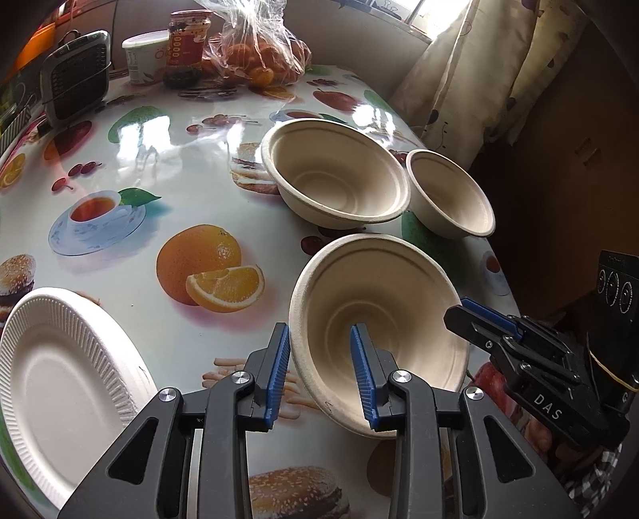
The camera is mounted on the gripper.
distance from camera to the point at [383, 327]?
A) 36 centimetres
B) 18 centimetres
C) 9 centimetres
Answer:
B) 18 centimetres
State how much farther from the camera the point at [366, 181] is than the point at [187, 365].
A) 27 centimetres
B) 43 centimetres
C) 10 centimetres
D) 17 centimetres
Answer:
C) 10 centimetres
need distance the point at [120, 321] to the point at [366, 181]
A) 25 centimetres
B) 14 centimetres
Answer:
A) 25 centimetres
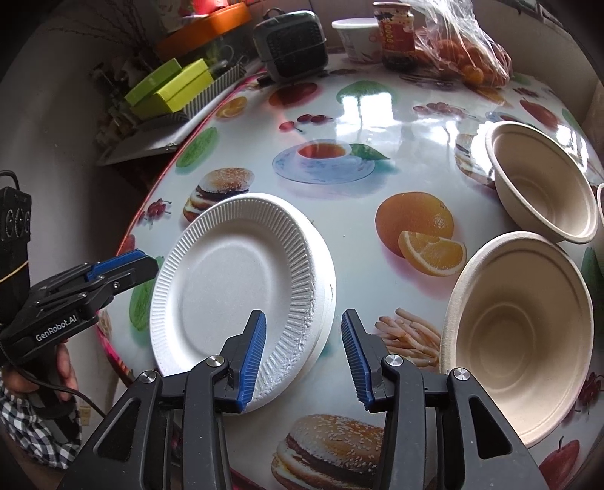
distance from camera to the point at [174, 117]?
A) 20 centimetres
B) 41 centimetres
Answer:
B) 41 centimetres
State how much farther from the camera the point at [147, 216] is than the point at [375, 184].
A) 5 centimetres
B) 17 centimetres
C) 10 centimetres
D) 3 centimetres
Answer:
C) 10 centimetres
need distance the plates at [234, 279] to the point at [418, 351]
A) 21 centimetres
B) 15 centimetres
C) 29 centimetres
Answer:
B) 15 centimetres
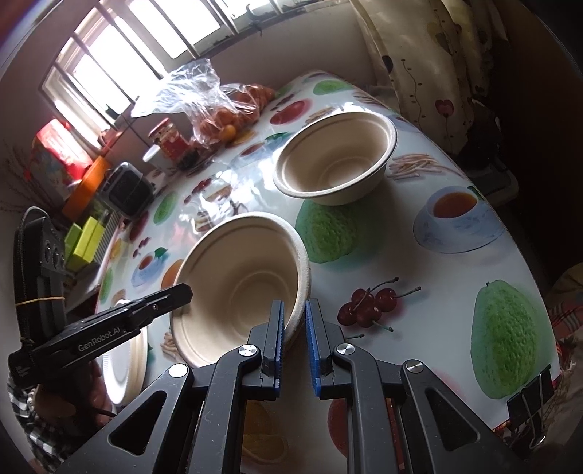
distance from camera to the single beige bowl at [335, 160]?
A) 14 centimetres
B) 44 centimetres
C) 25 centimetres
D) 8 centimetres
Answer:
C) 25 centimetres
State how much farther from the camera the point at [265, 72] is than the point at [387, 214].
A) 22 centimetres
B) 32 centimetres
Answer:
B) 32 centimetres
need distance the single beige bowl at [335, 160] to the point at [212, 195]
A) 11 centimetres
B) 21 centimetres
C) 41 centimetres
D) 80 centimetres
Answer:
B) 21 centimetres
